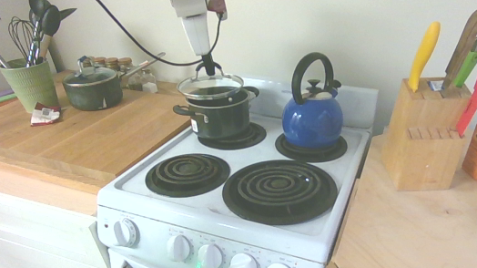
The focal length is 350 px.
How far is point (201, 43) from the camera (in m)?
0.720
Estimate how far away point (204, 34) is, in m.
0.710
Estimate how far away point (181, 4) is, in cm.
68.5
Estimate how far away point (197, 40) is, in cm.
71.5
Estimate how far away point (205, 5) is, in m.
0.686
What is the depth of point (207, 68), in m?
0.855
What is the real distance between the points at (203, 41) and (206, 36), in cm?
1.2
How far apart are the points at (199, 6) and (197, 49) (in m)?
0.081
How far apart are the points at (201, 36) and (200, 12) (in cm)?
4.5
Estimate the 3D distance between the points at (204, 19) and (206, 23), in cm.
0.7
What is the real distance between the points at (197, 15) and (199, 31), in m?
0.029
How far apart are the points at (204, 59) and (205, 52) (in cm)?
10.2
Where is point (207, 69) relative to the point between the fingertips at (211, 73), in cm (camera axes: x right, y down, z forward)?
-0.7, -0.3, -2.0
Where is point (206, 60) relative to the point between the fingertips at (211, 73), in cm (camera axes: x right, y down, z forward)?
-0.5, -1.7, -4.1
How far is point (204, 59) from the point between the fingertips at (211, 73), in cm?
4.9
